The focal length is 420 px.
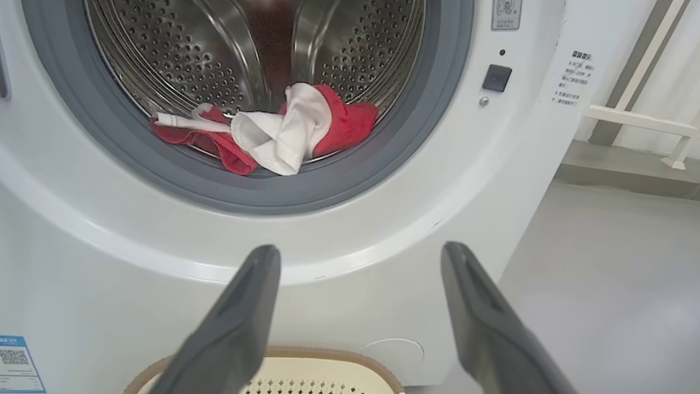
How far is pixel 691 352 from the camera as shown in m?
0.772

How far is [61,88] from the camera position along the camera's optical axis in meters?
0.306

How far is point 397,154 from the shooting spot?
38.7cm

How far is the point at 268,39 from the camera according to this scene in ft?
1.996

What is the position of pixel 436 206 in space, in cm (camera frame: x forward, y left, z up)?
(42.1, -8.8, -1.0)

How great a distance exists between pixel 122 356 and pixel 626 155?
166.1 centimetres

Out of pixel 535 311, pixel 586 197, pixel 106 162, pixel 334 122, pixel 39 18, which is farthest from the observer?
pixel 586 197

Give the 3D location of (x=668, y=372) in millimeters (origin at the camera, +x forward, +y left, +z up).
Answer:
(721, -575, -317)

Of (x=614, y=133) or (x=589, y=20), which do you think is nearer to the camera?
(x=589, y=20)

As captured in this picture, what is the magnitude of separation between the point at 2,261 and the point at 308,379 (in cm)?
32.7

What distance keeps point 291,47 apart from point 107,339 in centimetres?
44.6

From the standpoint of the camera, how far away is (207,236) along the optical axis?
405 mm

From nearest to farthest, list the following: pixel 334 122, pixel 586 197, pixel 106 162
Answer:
pixel 106 162 < pixel 334 122 < pixel 586 197

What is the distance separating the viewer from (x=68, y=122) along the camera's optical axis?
0.324 m

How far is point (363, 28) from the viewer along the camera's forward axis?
58.4 cm

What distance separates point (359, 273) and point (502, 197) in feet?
0.550

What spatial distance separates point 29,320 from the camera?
1.355 feet

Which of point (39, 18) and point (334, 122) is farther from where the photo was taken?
point (334, 122)

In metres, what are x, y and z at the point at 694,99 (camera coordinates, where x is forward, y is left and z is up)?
(1.429, -1.248, 0.352)

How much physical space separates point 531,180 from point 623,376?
20.63 inches

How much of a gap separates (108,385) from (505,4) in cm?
58.1

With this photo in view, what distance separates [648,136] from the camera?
151.1 cm
